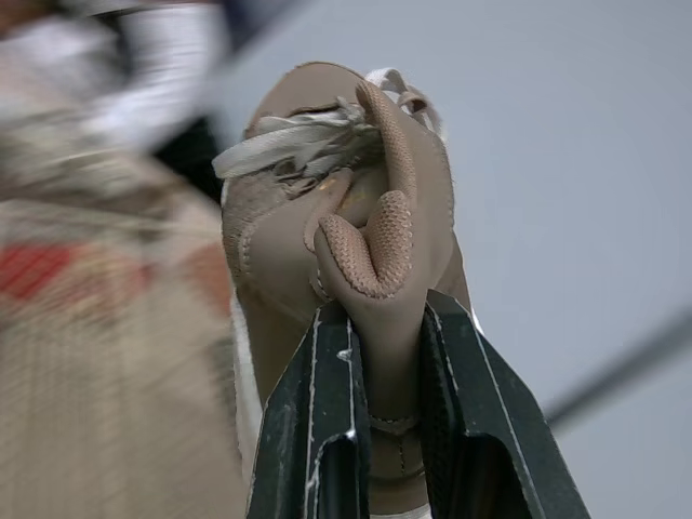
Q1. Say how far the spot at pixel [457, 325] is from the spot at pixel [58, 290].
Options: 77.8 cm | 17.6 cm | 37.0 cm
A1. 37.0 cm

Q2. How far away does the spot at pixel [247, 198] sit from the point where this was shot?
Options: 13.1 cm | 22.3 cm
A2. 13.1 cm

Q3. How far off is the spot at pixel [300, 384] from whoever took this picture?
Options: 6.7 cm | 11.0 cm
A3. 6.7 cm

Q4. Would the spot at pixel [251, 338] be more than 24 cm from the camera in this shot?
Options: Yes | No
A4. No

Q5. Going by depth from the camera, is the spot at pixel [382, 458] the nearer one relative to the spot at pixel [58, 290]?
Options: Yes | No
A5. Yes

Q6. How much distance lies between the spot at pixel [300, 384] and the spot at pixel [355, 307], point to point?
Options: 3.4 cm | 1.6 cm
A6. 1.6 cm

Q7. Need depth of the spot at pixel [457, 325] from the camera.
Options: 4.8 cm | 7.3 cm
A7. 7.3 cm

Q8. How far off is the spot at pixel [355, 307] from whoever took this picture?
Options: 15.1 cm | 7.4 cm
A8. 7.4 cm

